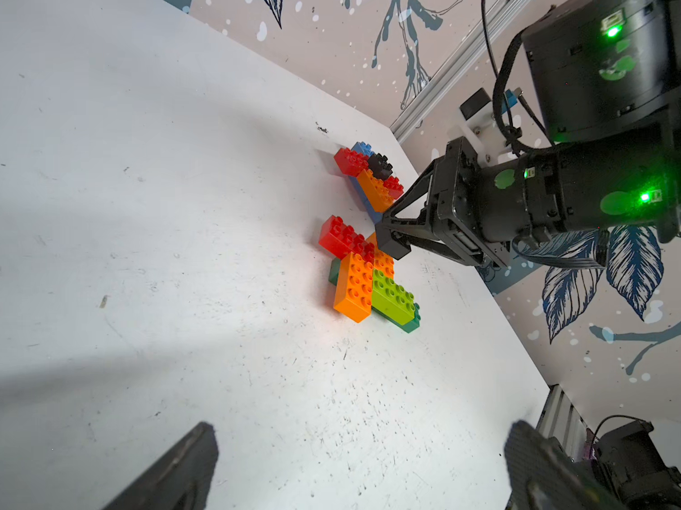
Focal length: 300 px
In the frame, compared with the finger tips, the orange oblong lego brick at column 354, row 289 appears higher.
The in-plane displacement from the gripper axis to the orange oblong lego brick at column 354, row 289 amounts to 1 cm left and 6 cm down.
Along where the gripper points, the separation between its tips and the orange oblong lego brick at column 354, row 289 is 19 cm.
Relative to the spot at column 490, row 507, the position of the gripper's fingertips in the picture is higher.
